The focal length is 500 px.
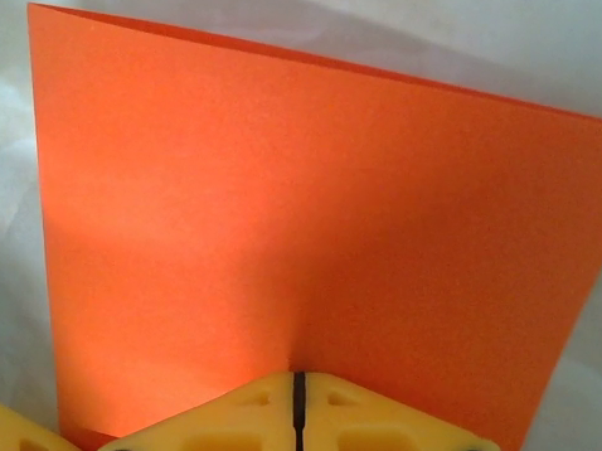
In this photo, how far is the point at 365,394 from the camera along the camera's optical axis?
0.264 feet

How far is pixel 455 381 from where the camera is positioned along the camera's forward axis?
0.08 meters

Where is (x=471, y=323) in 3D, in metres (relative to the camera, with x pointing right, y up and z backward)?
(0.026, -0.015, -0.076)

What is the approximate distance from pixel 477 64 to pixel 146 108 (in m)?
0.05

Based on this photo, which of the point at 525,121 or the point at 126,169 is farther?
the point at 126,169

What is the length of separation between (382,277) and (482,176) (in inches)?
0.86

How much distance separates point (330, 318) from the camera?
0.08 meters

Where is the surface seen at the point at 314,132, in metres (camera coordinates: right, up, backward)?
(0.002, 0.014, -0.074)

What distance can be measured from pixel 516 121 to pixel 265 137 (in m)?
0.04

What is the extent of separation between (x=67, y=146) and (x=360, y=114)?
0.06 m

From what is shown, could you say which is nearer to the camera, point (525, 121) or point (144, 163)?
point (525, 121)

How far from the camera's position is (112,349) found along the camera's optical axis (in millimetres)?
107

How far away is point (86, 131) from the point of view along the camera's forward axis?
0.287 feet

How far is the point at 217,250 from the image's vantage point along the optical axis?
0.286 feet

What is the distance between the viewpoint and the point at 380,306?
0.263 ft

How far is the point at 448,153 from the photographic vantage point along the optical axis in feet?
0.22

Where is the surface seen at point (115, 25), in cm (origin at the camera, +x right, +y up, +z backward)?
(-3.0, 3.2, -7.8)

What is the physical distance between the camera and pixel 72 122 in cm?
8.8
